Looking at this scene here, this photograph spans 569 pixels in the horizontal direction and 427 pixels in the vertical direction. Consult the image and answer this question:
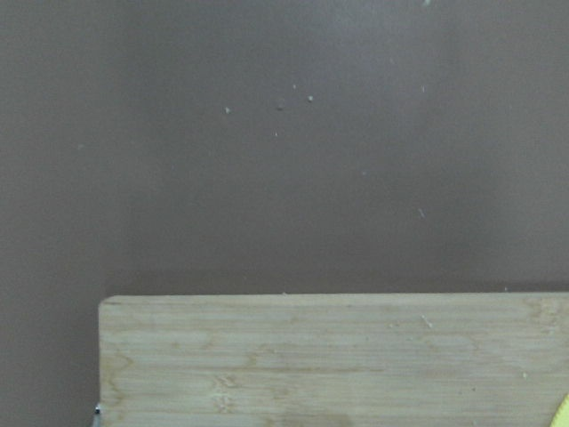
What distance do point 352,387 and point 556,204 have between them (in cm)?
15.7

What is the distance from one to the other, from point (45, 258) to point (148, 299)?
0.247 feet

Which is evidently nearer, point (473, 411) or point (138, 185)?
point (473, 411)

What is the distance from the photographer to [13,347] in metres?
0.259

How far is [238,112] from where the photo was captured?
25.1 cm

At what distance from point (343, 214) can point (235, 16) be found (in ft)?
0.453

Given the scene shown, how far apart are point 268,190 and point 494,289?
0.144 m

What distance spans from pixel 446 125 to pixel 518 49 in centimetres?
6.1

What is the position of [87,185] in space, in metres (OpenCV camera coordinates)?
(-0.124, -0.017, 0.256)

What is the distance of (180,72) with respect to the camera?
253 mm

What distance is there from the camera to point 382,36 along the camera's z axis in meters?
0.245

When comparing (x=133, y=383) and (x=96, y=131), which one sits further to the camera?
(x=96, y=131)

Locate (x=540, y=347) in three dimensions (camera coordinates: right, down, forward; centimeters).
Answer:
(13.7, 7.3, 22.0)

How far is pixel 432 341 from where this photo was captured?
225mm

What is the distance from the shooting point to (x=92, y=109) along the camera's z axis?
0.257 metres

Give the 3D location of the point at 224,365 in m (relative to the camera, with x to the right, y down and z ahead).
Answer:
(-0.035, 0.086, 0.232)

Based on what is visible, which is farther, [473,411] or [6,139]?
[6,139]

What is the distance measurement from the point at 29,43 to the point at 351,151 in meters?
0.215

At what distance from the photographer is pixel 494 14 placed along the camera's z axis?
0.241m

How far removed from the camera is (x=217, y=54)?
0.827 feet

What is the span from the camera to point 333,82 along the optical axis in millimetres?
247
